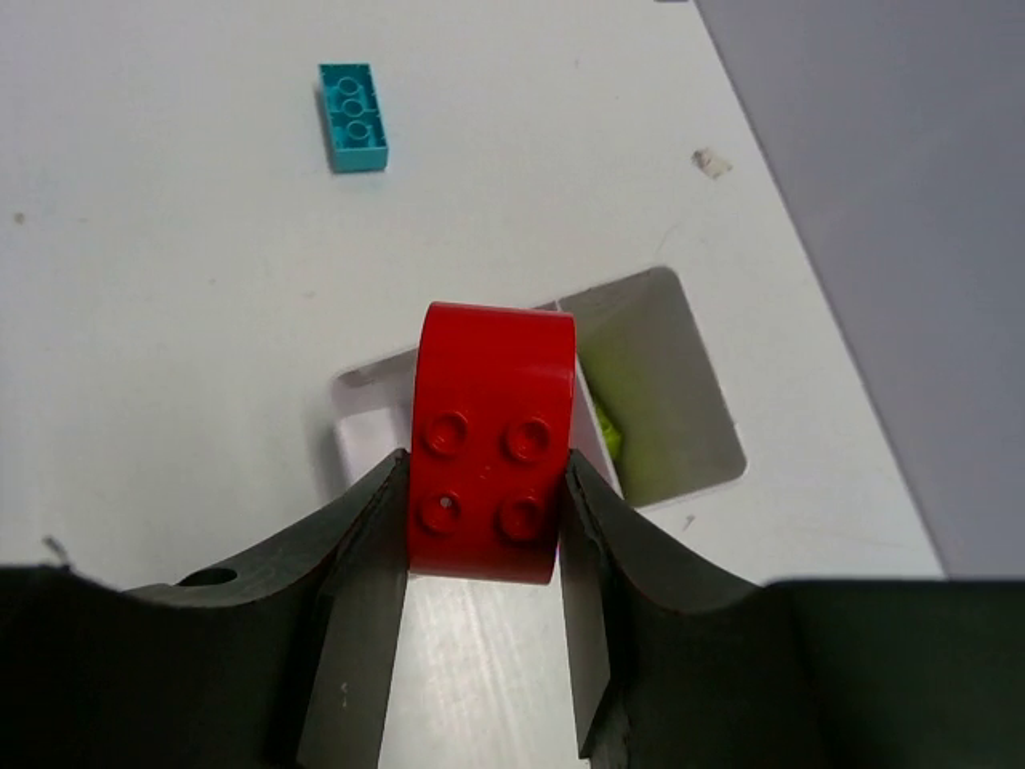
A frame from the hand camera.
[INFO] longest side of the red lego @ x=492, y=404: 5.7 cm
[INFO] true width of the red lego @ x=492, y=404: 3.1 cm
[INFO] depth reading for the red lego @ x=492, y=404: 12.6 cm
